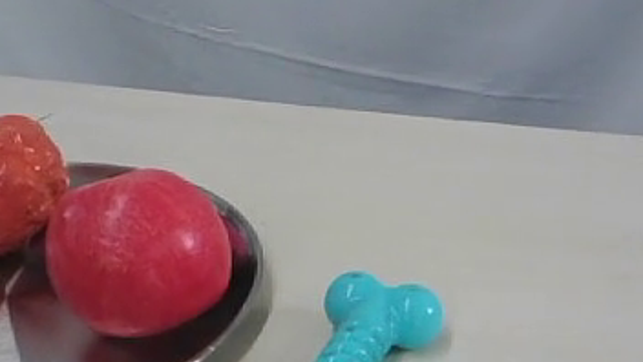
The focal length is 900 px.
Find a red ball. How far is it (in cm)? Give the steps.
Position in the image: (137, 238)
Opposite edges: (52, 280), (225, 227)
Size in pixels = sqrt((225 - 52)**2 + (280 - 227)**2) = 181 px
Actual size ~ 8.3 cm
Distance = focal length * actual size / size in pixels = 900 * 8.3 / 181 = 41.3 cm
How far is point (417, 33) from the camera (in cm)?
104.2
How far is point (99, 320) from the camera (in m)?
0.411
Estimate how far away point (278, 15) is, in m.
1.062
